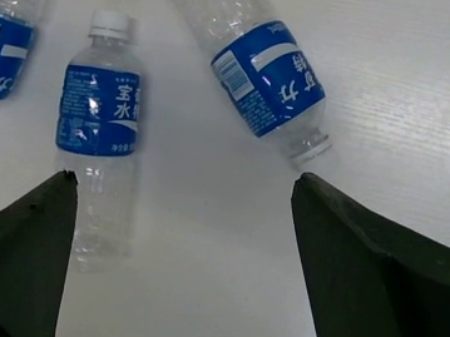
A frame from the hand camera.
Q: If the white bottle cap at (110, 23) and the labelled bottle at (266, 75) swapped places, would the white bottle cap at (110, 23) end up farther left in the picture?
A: no
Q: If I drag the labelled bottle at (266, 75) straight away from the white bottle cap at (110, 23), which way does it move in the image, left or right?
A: right
